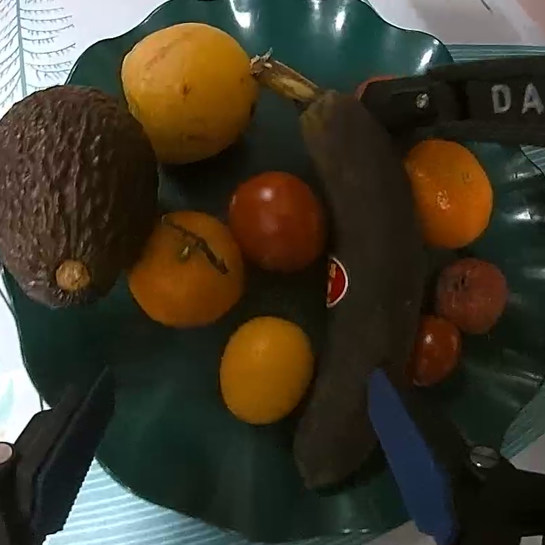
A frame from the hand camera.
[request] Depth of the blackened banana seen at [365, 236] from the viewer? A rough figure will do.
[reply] 14 centimetres
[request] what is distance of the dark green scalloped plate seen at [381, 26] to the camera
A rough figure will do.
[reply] 18 centimetres
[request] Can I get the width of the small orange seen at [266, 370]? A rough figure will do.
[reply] 3 centimetres
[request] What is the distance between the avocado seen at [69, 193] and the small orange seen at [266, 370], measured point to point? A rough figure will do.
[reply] 8 centimetres
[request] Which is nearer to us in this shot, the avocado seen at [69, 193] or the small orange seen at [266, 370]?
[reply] the avocado
